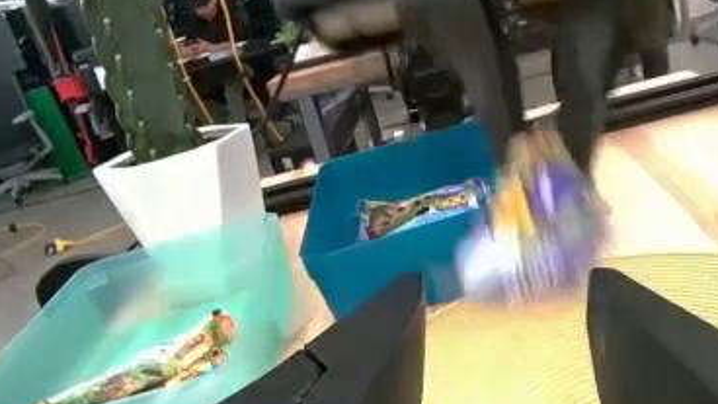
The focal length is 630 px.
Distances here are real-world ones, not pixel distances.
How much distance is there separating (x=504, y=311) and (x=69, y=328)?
365 mm

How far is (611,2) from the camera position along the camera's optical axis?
193 millimetres

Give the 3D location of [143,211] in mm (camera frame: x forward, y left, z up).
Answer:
(600, 190, -8)

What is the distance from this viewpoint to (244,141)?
62.7 cm

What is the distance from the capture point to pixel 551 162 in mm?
191

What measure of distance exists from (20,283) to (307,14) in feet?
11.801

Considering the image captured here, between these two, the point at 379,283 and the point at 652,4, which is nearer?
the point at 652,4

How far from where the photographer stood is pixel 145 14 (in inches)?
22.03

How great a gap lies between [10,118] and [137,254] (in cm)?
428.0

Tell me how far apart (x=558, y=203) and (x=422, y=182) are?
0.501m

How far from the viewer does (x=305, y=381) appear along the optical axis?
0.226ft

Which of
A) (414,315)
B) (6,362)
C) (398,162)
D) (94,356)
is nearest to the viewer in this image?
(414,315)

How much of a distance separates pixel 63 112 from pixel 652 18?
4.585m

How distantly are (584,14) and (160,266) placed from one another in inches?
19.66

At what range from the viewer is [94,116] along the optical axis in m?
4.313

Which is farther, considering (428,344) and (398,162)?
(398,162)

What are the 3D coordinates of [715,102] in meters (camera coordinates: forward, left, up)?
(0.688, -0.418, 0.117)

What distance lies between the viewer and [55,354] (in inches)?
21.27

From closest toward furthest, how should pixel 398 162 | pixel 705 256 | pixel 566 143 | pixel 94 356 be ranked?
pixel 566 143 < pixel 705 256 < pixel 94 356 < pixel 398 162

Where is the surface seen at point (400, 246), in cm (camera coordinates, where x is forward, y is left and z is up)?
(45.7, -3.2, -3.2)

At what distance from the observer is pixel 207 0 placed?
4.030 meters

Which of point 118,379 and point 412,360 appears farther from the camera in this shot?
point 118,379

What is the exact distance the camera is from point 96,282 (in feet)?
2.001
